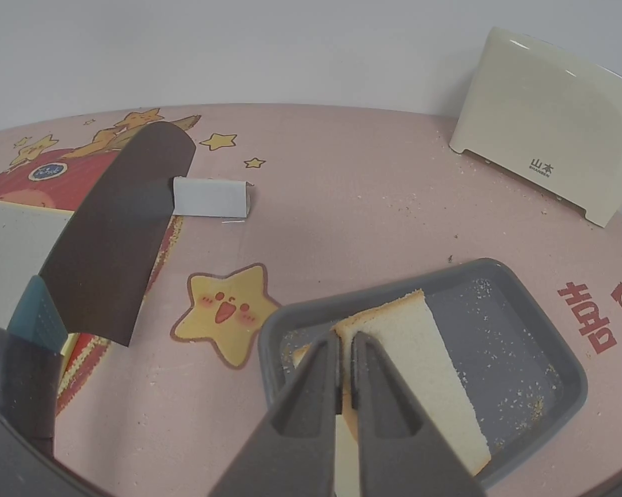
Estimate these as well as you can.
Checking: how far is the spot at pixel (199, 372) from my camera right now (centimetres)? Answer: The depth of the spot at pixel (199, 372) is 12.0 centimetres.
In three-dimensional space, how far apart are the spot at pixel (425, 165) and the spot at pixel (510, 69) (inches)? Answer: The estimated distance from the spot at pixel (510, 69) to the spot at pixel (425, 165) is 5.6 inches.
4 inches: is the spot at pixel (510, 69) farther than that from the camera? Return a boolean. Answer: True
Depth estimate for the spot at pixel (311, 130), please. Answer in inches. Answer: The range from the camera to the spot at pixel (311, 130) is 11.5 inches.
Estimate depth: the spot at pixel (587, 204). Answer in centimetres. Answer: From the lens, the spot at pixel (587, 204) is about 18.9 centimetres away.
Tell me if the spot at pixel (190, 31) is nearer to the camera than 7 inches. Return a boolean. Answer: False
